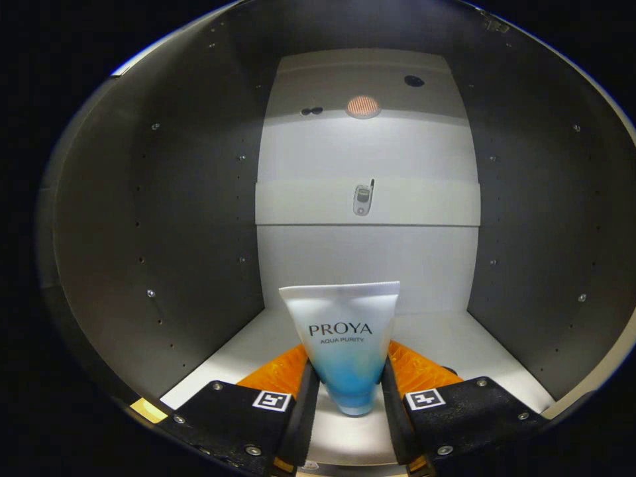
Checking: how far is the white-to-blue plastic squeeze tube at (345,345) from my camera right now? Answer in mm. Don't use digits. Eighty-nine millimetres
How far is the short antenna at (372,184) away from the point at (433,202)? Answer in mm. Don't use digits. Ninety millimetres
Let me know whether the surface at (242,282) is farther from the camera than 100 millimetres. Yes
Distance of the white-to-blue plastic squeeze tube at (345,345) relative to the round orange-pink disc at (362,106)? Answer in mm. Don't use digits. Three hundred sixty-one millimetres
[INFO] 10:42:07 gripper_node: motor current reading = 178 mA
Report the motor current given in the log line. 178 mA
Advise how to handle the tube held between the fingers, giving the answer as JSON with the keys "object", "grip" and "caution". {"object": "PROYA squeeze tube", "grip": "hold it gently from both sides, keeping it upright", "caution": "avoid squeezing hard, as the soft tube may deform or leak"}
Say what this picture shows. It shows a gripper holding a white and blue PROYA tube inside an enclosure with dark side walls and a pale back wall.
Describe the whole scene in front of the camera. A gripper with black and orange fingers holds a white-to-blue PROYA squeeze tube upright inside a box-like space with dark side walls and a white floor. The pale back wall has a band across it with a picture of a mobile phone, and above that are a round orange-pink striped shape and a few dark round spots.
